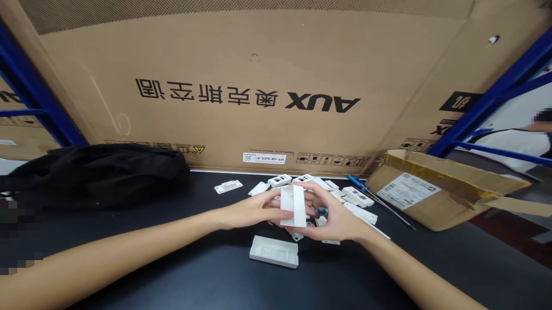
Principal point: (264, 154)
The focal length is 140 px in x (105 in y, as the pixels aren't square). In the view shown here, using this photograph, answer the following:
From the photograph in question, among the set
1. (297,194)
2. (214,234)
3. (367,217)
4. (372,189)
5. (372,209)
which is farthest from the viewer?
(372,189)

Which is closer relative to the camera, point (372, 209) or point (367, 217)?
point (367, 217)

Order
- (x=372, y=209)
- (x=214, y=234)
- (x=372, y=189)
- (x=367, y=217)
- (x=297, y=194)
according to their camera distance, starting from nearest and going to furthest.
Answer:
(x=297, y=194), (x=214, y=234), (x=367, y=217), (x=372, y=209), (x=372, y=189)

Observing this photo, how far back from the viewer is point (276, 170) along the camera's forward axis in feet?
1.592

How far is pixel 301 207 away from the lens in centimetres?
21.2

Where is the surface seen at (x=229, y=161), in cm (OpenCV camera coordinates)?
(-11.8, 3.2, 46.7)

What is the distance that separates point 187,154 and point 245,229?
34.2 centimetres

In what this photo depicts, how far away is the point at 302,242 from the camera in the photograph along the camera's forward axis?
272 mm

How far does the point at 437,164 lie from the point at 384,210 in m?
0.223

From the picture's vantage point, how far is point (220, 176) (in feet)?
1.502

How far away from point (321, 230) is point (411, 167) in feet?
1.128

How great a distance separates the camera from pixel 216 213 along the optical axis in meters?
0.216

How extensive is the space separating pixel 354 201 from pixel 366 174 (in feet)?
0.640

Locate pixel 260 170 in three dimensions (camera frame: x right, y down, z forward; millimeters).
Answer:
(-12, 72, 478)

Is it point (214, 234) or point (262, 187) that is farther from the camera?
point (262, 187)

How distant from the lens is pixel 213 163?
18.34 inches

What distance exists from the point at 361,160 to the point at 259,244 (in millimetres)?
466

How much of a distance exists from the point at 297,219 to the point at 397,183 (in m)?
0.378

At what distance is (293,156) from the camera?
46.5 centimetres

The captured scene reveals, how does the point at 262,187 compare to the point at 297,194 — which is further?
the point at 262,187

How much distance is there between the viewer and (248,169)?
0.474 meters

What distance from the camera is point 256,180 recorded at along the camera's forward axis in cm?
46.7

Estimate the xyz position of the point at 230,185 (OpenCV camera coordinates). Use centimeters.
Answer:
(-9.7, 12.1, 40.0)
